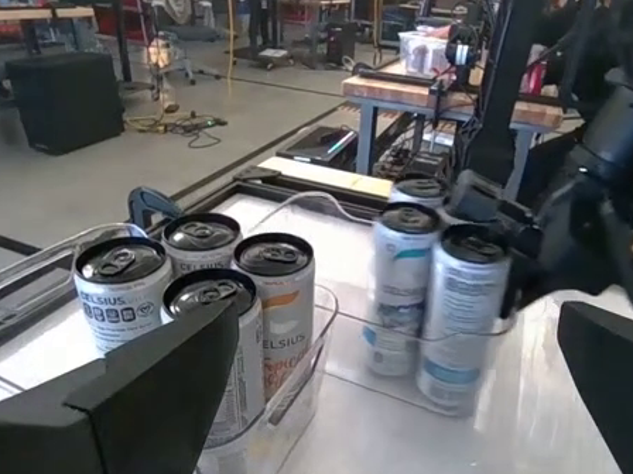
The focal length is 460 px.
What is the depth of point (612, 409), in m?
0.088
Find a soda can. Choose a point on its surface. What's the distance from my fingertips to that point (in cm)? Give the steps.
Where the fingertips would meet: at (405, 323), depth: about 11.0 cm
Soda can: at (406, 230), depth: about 35.7 cm
Forward = object depth - fingertip depth = 35.7 - 11.0 = 24.7 cm
Right of the fingertips: about 2.3 cm
Down from the fingertips: about -2.9 cm
Total distance = sqrt(forward^2 + right^2 + down^2) = sqrt(24.7^2 + 2.3^2 + (-2.9)^2) = 25.0 cm
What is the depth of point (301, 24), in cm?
493.9
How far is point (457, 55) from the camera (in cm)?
165.1
